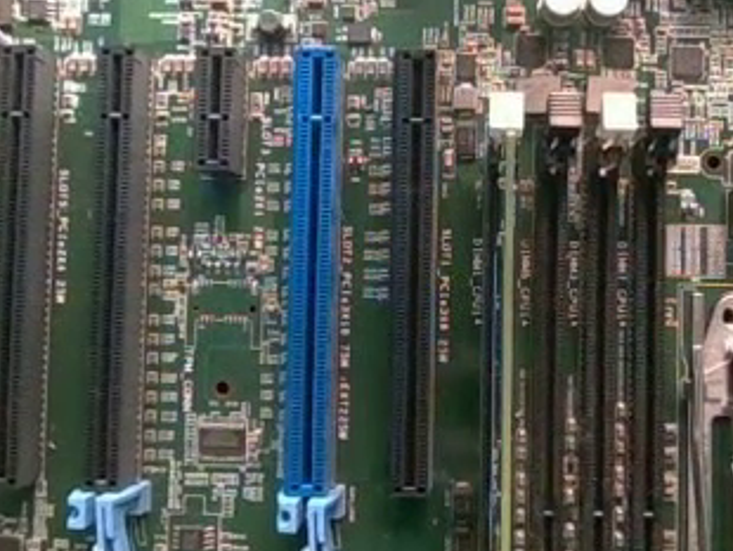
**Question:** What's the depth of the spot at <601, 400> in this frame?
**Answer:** 19 centimeters

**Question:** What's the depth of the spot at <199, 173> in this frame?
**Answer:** 20 centimeters

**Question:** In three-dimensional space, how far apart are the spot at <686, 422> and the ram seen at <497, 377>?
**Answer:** 4 centimeters

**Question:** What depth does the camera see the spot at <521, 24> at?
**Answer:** 20 centimeters

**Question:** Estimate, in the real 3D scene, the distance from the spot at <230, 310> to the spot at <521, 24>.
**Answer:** 9 centimeters

